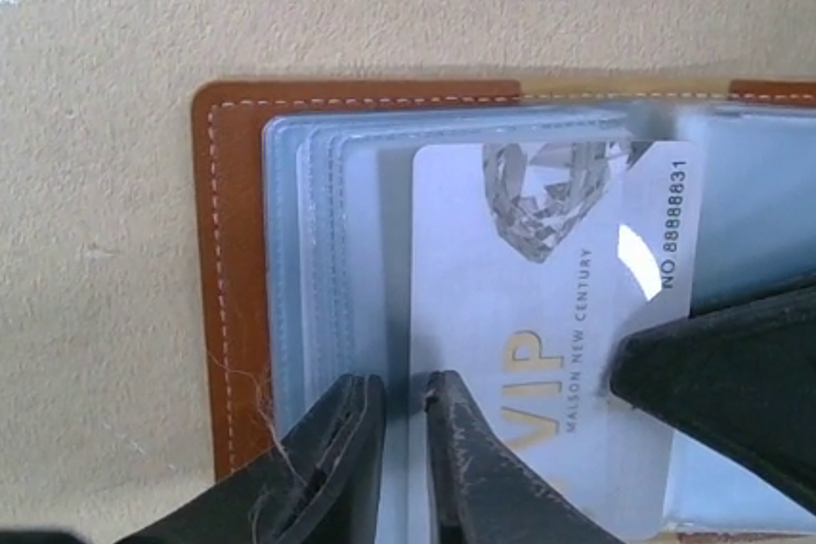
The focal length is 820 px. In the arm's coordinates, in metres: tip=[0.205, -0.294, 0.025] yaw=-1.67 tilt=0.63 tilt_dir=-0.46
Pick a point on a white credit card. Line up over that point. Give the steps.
White credit card: pixel (520, 302)
Where the gripper would land: (384, 358)
Offset right in the image ≈ 0.023 m
Offset up in the image ≈ 0.014 m
Image right, in the arm's axes = (cos(yaw), sin(yaw)) = (cos(-1.67), sin(-1.67)) = (-0.099, -0.995)
Image up, in the arm's axes = (-sin(yaw), cos(yaw)) = (0.995, -0.099)
Move = offset right · image right + offset up · image up = 0.023 · (-0.099, -0.995) + 0.014 · (0.995, -0.099) = (0.012, -0.024) m
Goal = tip + move = (0.205, -0.294) + (0.012, -0.024) = (0.217, -0.318) m
Length of the move = √(0.012² + (-0.024)²) = 0.027 m
Lined up already (within 0.02 m)? 0.027 ≥ 0.02, so no
